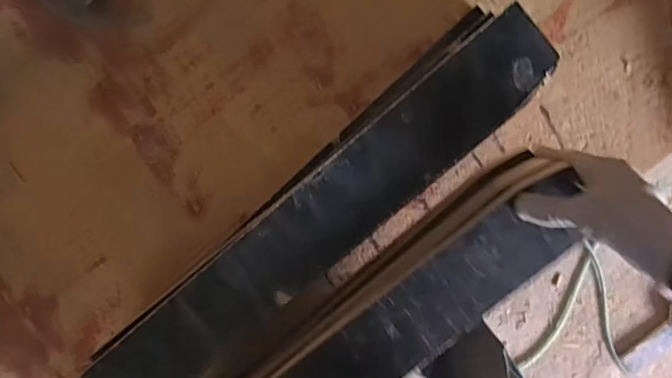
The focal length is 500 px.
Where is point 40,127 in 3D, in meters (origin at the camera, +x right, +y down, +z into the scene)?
(-0.344, -0.071, 0.579)

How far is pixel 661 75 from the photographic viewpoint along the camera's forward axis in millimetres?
598

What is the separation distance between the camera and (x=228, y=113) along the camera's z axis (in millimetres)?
581

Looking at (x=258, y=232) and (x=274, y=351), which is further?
(x=274, y=351)

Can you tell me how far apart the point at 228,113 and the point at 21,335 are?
37.6 centimetres

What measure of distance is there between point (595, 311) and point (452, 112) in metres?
1.09

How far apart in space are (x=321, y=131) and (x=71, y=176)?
0.30m

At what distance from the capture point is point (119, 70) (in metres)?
0.57

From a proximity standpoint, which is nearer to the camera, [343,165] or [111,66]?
[343,165]

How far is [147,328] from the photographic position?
0.50 meters

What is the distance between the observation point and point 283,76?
579mm

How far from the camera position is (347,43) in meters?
0.58

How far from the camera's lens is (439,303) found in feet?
1.61

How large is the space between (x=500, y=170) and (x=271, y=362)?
1.090ft

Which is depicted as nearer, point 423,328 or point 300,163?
point 423,328

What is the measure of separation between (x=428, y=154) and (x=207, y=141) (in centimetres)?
25.7

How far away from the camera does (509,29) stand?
47.9 centimetres

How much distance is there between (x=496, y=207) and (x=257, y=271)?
0.24 metres

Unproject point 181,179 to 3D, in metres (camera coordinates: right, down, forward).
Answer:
(-0.182, -0.010, 0.586)

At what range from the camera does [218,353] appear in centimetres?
51.3

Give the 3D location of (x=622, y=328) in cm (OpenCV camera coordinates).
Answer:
(75.9, 37.3, 132.9)
